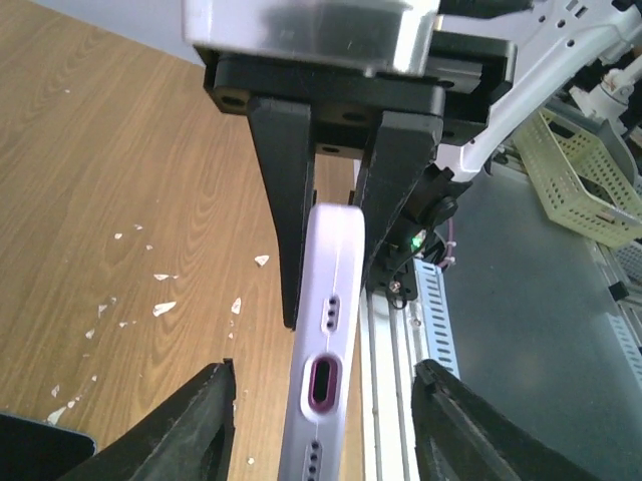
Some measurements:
the spot at pixel 203,264 camera depth ... 16 inches.
nearer of the spot at pixel 385,218 and the spot at pixel 430,417 ... The spot at pixel 430,417.
depth at the spot at pixel 155,149 ... 19 inches.
lens-to-spot at pixel 78,225 distance ... 15 inches.
the spot at pixel 226,311 z-depth ... 15 inches.
the spot at pixel 155,149–the spot at pixel 78,225 distance ... 6 inches.
